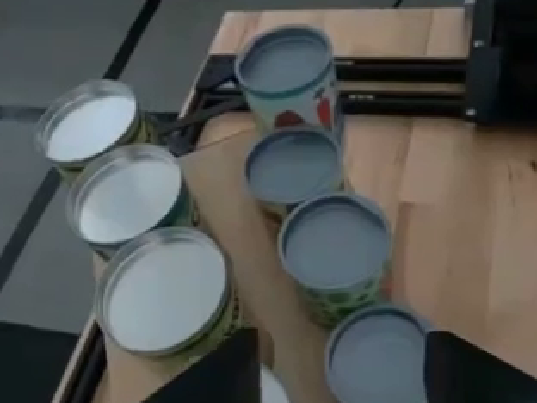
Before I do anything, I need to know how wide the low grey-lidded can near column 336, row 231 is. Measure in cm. Around 6.1 centimeters
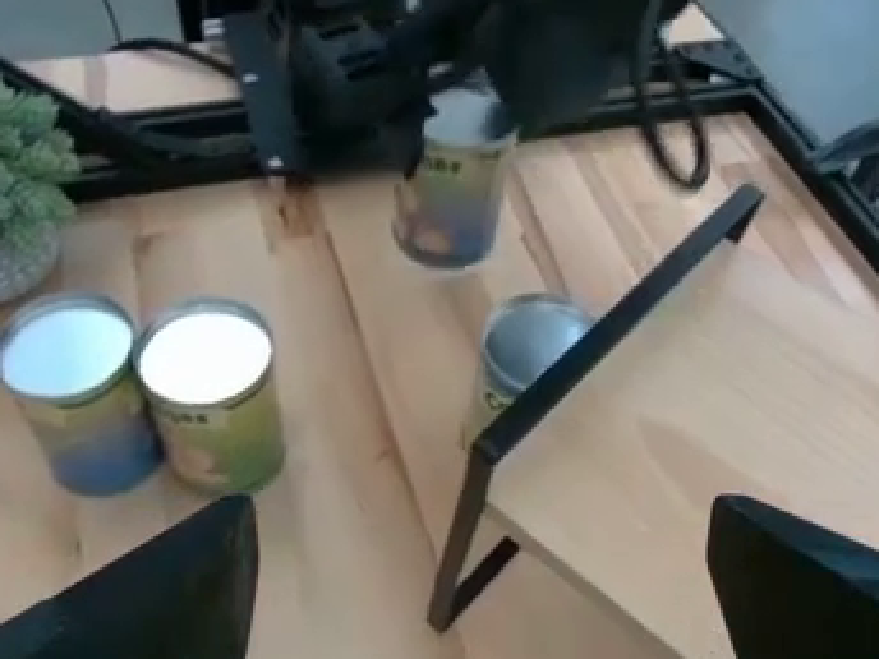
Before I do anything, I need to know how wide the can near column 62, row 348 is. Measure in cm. Around 5.3 centimeters
